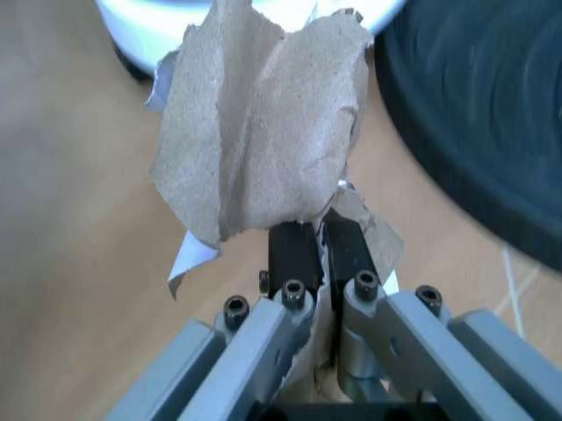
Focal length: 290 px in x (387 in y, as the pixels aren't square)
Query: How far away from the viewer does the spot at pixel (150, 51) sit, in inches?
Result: 10.9
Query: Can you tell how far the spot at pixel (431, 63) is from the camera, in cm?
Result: 28.1
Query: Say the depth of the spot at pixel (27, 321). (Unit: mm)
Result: 272
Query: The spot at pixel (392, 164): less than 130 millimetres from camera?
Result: no
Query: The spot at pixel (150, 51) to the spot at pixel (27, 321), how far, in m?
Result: 0.231
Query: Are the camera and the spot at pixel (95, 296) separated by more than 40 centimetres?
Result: no
